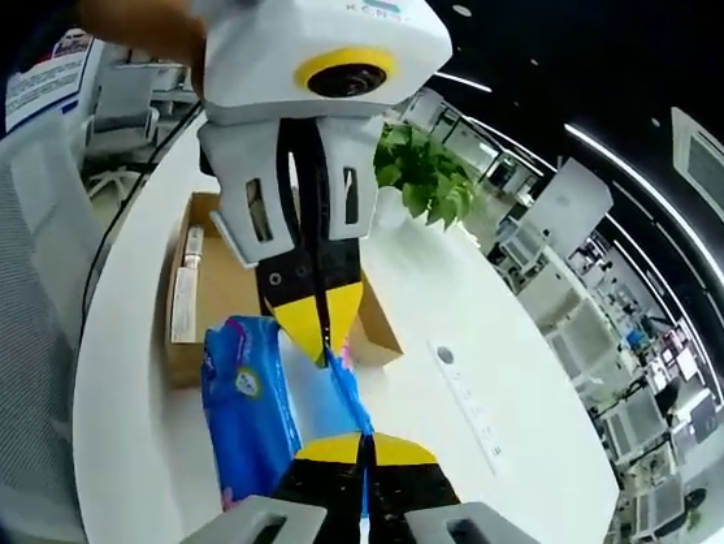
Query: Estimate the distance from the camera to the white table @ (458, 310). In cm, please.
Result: Roughly 64.4 cm.
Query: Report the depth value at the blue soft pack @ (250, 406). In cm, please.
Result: Depth: 11.8 cm.
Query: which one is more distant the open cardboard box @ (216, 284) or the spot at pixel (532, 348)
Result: The spot at pixel (532, 348) lies farther out.
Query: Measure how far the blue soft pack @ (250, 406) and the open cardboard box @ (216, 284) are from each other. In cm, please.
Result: 30.7 cm
